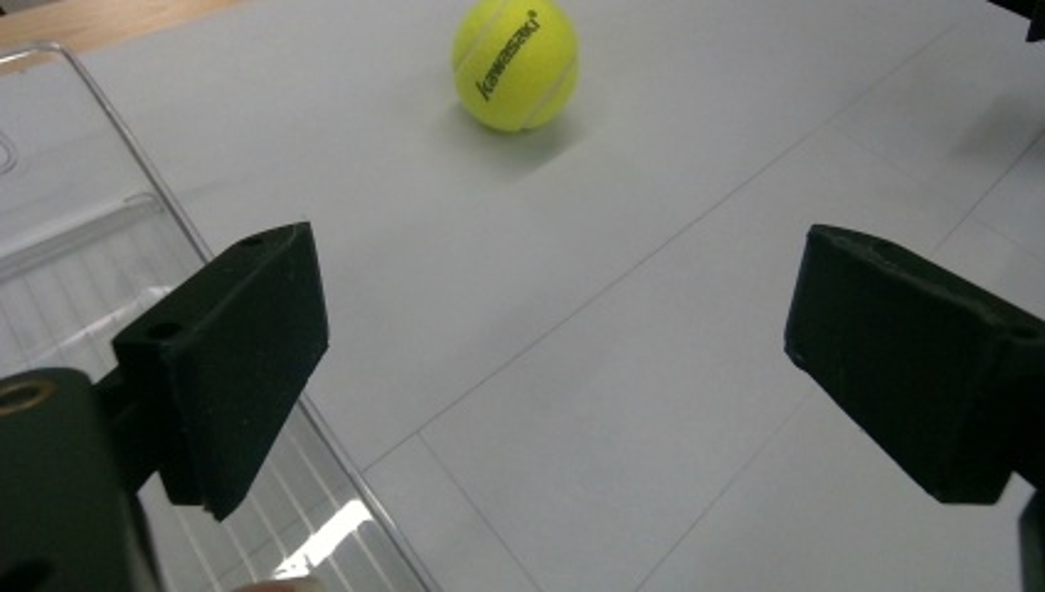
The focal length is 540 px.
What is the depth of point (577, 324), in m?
0.228
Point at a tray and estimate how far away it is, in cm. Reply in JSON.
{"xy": [75, 247], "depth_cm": 21.8}
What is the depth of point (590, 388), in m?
0.212
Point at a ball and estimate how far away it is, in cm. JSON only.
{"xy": [516, 62], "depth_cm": 24.6}
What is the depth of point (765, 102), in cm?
33.3
